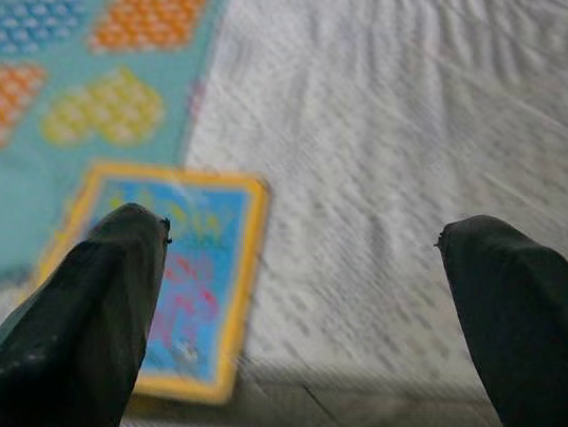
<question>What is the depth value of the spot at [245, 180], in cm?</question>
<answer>around 36.4 cm</answer>
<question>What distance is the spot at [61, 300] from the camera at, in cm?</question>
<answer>around 6.1 cm</answer>
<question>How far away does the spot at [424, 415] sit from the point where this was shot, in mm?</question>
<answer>around 270 mm</answer>
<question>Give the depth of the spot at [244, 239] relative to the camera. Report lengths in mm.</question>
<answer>around 329 mm</answer>
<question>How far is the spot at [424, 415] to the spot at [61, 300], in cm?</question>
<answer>around 26.7 cm</answer>
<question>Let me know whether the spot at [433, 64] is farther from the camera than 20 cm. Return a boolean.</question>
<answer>true</answer>
